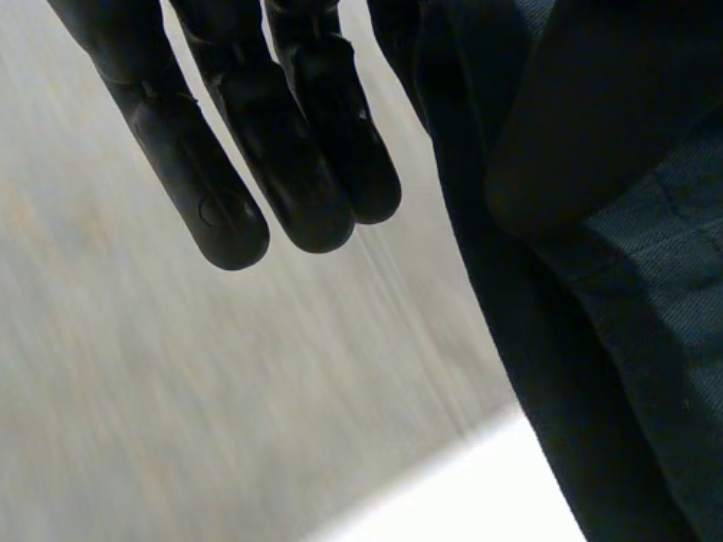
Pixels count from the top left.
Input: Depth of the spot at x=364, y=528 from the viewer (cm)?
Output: 58.1
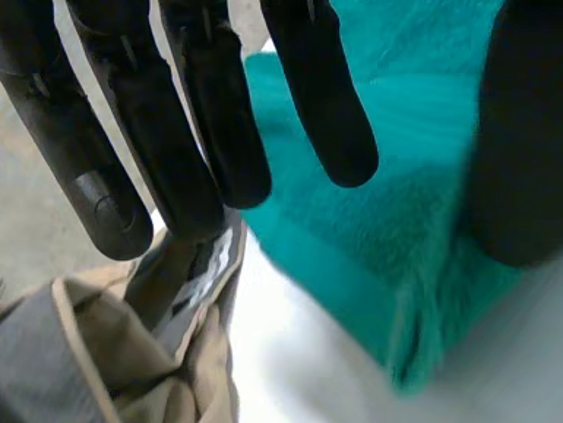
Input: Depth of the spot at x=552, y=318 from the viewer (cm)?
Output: 13.4
